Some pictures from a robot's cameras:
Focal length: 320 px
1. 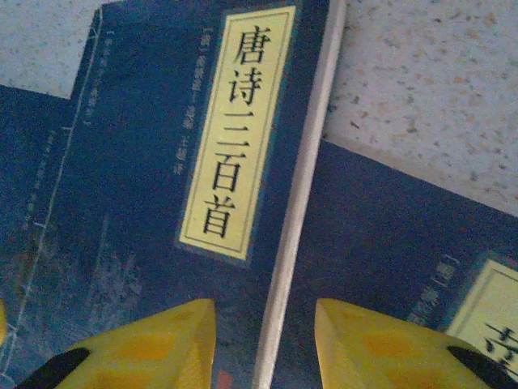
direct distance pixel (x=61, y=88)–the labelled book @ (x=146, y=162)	105 mm
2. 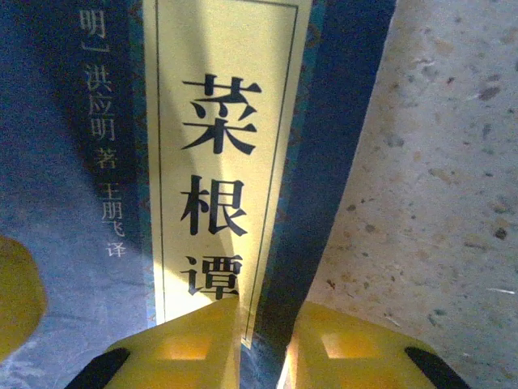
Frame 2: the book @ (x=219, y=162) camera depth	73 mm
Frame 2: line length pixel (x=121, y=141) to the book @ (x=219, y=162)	22 mm
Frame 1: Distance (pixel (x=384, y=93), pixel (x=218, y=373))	118 mm
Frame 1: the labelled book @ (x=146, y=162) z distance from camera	133 mm
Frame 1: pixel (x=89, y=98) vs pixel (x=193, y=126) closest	pixel (x=193, y=126)
